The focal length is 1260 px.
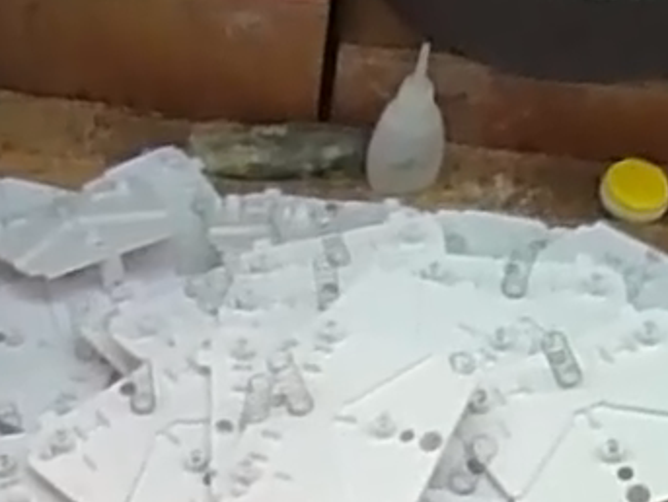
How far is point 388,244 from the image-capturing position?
1.642ft

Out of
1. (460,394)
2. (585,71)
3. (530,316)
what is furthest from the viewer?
(585,71)

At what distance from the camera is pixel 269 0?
56.6 centimetres

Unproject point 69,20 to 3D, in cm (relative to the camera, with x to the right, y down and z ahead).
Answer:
(-12.4, -10.8, 57.9)

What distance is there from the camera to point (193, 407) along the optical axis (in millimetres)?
436

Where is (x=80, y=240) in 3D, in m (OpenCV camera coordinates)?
(-0.105, -0.004, 0.518)

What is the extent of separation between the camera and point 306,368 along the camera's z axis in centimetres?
42.8

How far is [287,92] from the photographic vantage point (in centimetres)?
61.2

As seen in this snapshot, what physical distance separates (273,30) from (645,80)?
0.178 meters

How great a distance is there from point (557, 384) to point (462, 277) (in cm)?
6.2

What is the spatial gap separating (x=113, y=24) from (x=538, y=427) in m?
0.283

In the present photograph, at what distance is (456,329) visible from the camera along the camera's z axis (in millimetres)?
451

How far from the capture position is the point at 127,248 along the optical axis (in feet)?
1.711

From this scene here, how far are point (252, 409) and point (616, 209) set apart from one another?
9.97 inches

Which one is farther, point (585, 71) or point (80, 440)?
point (585, 71)

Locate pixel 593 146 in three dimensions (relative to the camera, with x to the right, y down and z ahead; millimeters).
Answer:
(129, -52, 632)

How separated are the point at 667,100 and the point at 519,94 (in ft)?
0.229

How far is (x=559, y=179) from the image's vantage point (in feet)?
2.047

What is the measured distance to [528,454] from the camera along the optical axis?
1.362 ft

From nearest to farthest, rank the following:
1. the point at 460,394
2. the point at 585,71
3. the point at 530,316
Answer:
1. the point at 460,394
2. the point at 530,316
3. the point at 585,71

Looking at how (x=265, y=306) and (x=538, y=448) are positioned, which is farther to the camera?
(x=265, y=306)

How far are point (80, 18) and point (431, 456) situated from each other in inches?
11.40
